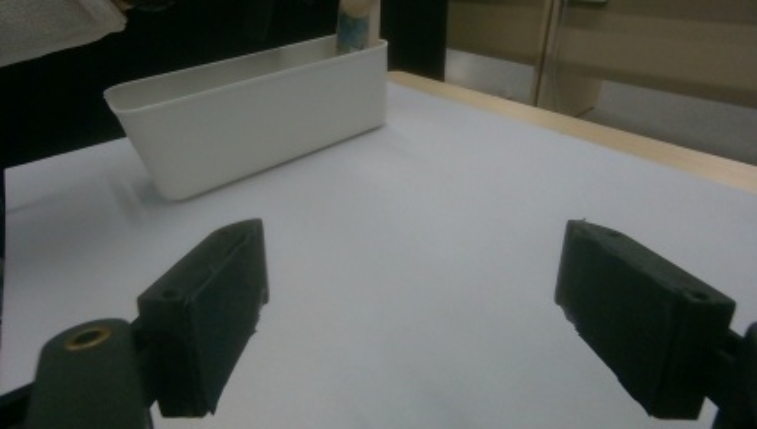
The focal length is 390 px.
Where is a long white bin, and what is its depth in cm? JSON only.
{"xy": [222, 118], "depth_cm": 35.1}
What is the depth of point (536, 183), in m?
0.35
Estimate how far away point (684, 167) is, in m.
0.39
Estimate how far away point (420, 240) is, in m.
0.30
